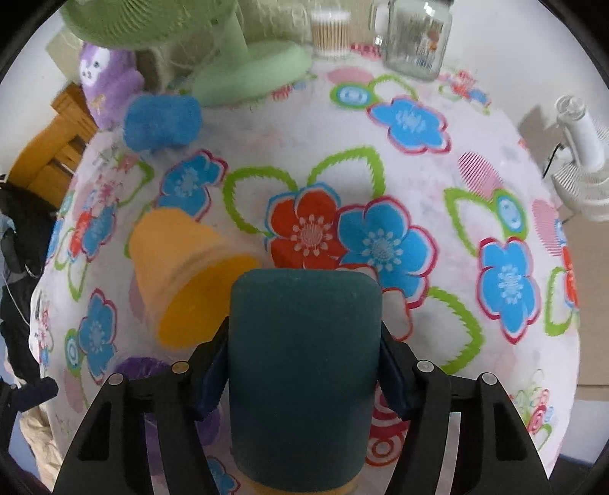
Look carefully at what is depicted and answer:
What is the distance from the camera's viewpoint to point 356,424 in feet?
0.241

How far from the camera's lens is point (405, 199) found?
160 mm

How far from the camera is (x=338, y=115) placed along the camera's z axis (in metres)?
0.195

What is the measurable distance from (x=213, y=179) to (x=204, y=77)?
19.4cm

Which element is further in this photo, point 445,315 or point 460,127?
point 460,127

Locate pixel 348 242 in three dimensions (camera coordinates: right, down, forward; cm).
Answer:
(3.1, -1.2, 15.5)

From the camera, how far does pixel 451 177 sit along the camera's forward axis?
0.161 metres

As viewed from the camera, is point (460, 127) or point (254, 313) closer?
point (254, 313)

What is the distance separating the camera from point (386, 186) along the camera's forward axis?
0.165m

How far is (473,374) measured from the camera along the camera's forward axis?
0.379 ft

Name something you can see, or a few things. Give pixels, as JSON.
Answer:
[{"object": "cotton-swab tub", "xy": [329, 32]}, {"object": "white fan", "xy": [582, 164]}, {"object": "glass jar", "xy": [414, 34]}]

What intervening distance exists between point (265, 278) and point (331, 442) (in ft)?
0.229

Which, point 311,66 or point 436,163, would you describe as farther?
point 311,66

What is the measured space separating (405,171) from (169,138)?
0.225 m

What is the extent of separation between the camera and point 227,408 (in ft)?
0.429

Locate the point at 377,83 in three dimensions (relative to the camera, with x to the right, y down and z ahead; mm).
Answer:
(88, -209, 209)

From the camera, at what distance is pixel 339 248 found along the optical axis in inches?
6.09

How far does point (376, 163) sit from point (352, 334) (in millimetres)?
147
